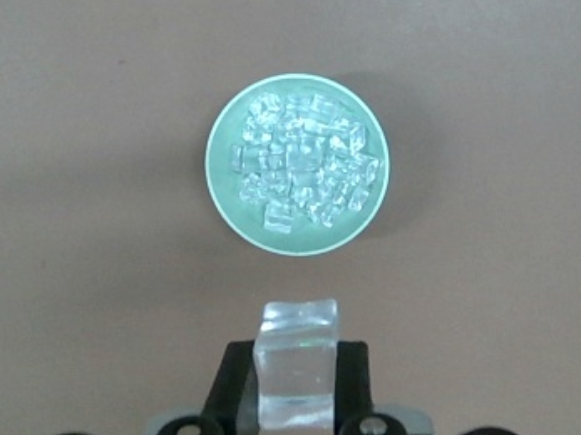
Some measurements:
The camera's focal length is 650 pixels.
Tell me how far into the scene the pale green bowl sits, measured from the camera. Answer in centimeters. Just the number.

49.8

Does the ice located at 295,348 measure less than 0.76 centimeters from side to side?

nope

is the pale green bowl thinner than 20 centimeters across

yep

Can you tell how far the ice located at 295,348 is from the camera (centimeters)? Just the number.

14.6

